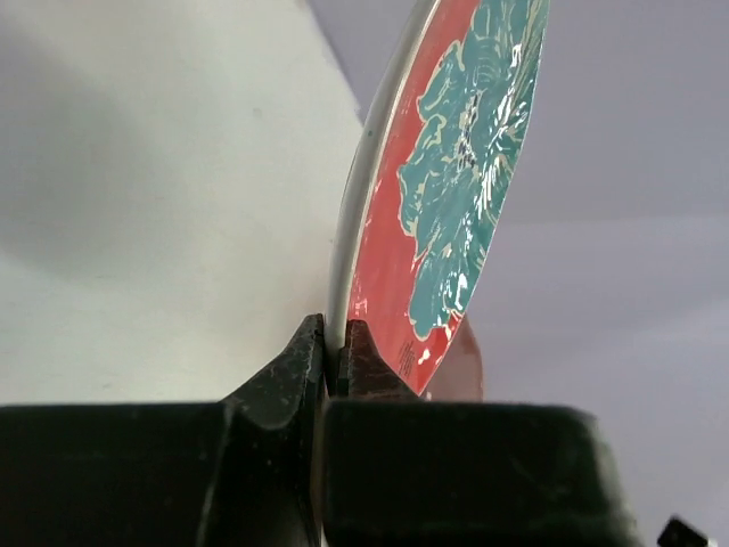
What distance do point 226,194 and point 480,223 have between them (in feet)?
0.848

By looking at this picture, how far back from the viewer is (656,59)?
1.854 feet

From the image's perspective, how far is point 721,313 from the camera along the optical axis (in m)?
0.797

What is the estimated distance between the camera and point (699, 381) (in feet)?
2.537

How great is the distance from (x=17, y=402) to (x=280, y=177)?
1.079 feet

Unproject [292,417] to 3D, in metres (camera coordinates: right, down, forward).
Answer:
(-0.010, 0.022, 0.069)

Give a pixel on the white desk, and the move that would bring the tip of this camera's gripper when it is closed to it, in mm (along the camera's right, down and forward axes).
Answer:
[171,228], offset (-139, -55, 200)

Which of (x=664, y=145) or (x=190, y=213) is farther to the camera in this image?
(x=664, y=145)

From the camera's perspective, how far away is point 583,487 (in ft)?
0.100

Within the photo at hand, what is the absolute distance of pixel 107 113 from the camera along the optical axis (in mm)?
298

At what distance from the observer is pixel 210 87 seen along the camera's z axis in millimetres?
393

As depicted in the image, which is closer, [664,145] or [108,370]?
[108,370]

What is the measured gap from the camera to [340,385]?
0.090 m

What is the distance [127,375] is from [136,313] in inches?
1.70

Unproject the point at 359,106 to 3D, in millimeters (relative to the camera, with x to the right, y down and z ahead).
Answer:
(6, -279, 727)

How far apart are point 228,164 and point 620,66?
0.525 meters

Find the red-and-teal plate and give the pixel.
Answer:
[456, 194]

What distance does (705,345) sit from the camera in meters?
0.788

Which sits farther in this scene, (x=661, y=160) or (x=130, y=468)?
(x=661, y=160)
